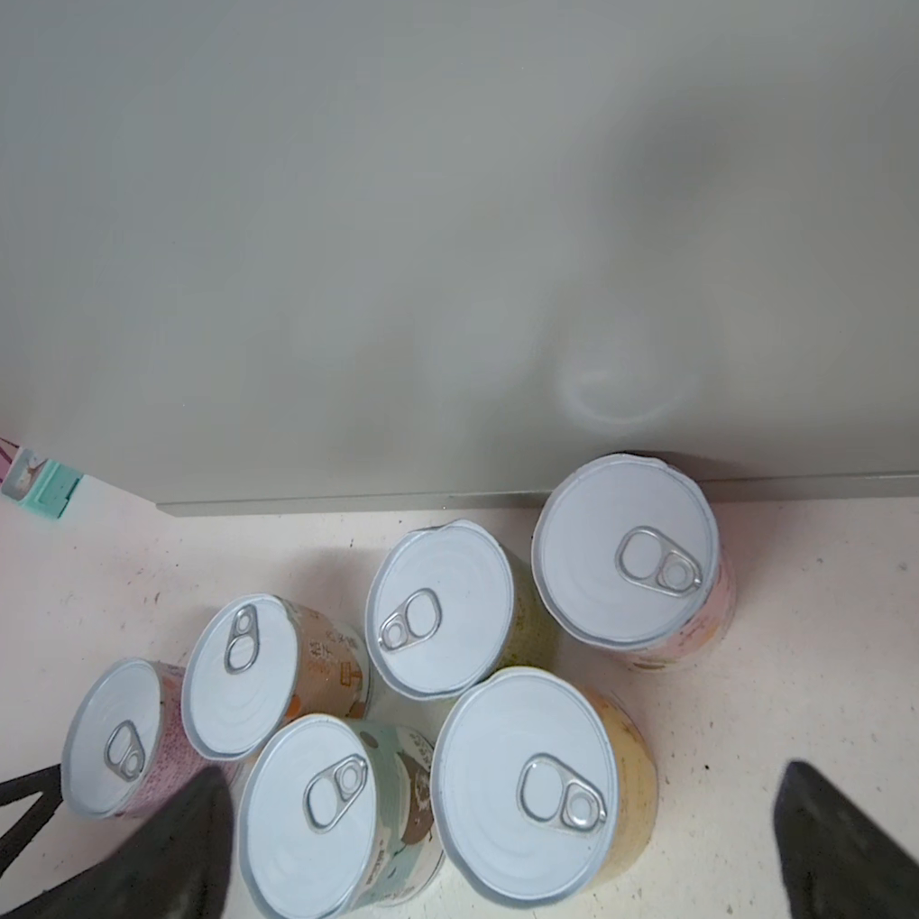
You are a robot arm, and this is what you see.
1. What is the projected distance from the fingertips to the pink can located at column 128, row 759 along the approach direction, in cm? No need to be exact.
About 15 cm.
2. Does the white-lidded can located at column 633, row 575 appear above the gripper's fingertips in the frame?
Yes.
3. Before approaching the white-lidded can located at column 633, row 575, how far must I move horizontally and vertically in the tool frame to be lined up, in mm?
Right 57 mm and down 59 mm.
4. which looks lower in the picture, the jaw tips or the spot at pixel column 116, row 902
The spot at pixel column 116, row 902.
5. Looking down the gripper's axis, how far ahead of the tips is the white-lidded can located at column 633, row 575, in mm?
About 128 mm.
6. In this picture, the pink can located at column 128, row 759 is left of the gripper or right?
Left.
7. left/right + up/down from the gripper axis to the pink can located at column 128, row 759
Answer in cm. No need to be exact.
Left 19 cm and down 19 cm.
